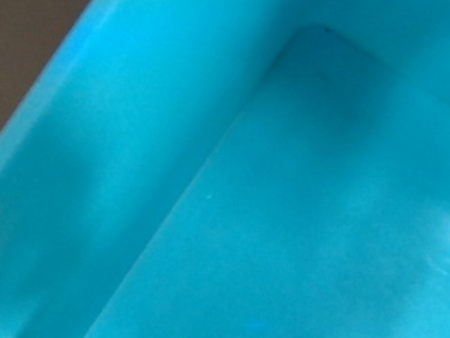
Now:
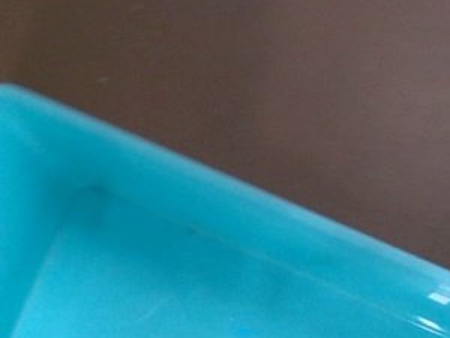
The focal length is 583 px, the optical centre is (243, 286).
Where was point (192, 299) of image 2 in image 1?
[438, 223]
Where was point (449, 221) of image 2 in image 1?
out of view
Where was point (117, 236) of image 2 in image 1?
[345, 109]
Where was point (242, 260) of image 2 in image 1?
out of view
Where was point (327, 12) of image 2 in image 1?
out of view
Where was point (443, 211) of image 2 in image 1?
out of view
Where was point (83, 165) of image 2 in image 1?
out of view
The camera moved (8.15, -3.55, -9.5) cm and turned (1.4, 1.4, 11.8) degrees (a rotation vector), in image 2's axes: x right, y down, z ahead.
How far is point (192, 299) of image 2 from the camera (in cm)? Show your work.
Same point in image 1: (438, 223)
Lens distortion: small
With the camera's turn undone = (438, 223) rotated by (-1.4, -1.4, -11.8) degrees = (406, 201)
Shift in x = 406 - 192 = 214 px
Pixels from centre = 406 - 243 = 163 px
Depth = (focal length * move right - pixels from centre * move ahead) / shift = (583 * 8.15 - 163 * (-9.5)) / 214 = (4751.45 - (-1548.5)) / 214 = 6299.95 / 214 = 29.4 cm
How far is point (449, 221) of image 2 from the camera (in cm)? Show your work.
Same point in image 1: out of view, so can't triangulate
Depth by eye: about 29.1 cm
